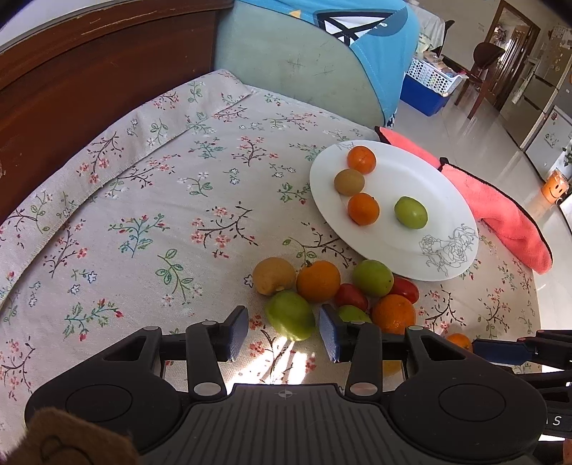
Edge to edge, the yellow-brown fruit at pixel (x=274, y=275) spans 3.0 centimeters.
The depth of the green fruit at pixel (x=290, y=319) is 16.3 centimeters.
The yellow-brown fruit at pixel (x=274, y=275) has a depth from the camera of 17.8 centimeters.
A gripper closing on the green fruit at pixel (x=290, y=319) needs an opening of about 3.6 centimeters.
